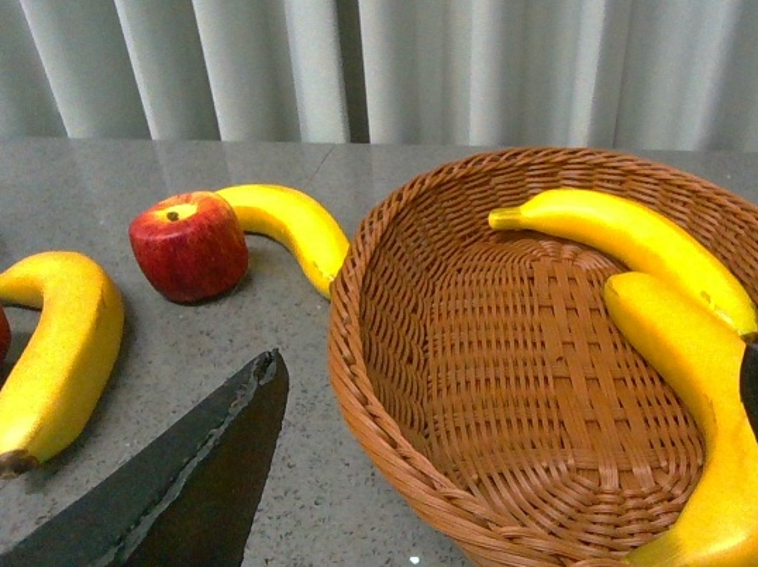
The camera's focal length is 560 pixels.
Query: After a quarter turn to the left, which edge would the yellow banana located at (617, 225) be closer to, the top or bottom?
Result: Top
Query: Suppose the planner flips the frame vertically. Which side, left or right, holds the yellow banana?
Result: Right
